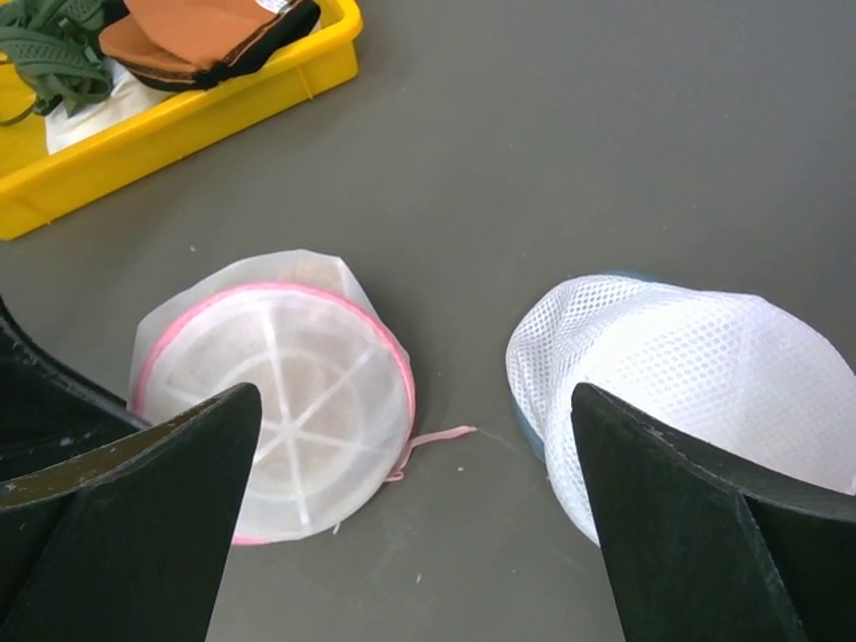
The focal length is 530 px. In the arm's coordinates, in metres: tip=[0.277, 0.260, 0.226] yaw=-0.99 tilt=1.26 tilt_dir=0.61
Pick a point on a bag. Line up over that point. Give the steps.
Bag: pixel (274, 401)
Where the gripper would land: (456, 478)
Gap right in the image: about -0.098 m
Gap up in the image: about 0.035 m
Image right, in the arm's axes = (cos(yaw), sin(yaw)) = (cos(-0.99), sin(-0.99)) = (0.549, -0.836)
Image up, in the arm's axes = (-sin(yaw), cos(yaw)) = (0.836, 0.549)
Move = gap right * image right + gap up * image up = -0.098 * (0.549, -0.836) + 0.035 * (0.836, 0.549) = (-0.025, 0.101) m
New position = tip + move = (0.277, 0.260) + (-0.025, 0.101) = (0.252, 0.361) m
Distance to move = sqrt((-0.025)^2 + 0.101^2) = 0.104 m
Already lined up (within 0.02 m)? 0.104 >= 0.02, so no
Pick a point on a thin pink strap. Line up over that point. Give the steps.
Thin pink strap: pixel (431, 438)
Where the gripper would land: (456, 478)
Gap right in the image: about -0.016 m
Gap up in the image: about 0.026 m
Image right, in the arm's axes = (cos(yaw), sin(yaw)) = (cos(-0.99), sin(-0.99)) = (0.549, -0.836)
Image up, in the arm's axes = (-sin(yaw), cos(yaw)) = (0.836, 0.549)
Move = gap right * image right + gap up * image up = -0.016 * (0.549, -0.836) + 0.026 * (0.836, 0.549) = (0.013, 0.028) m
New position = tip + move = (0.277, 0.260) + (0.013, 0.028) = (0.290, 0.288) m
Distance to move = sqrt(0.013^2 + 0.028^2) = 0.031 m
Already lined up (within 0.02 m)? 0.031 >= 0.02, so no
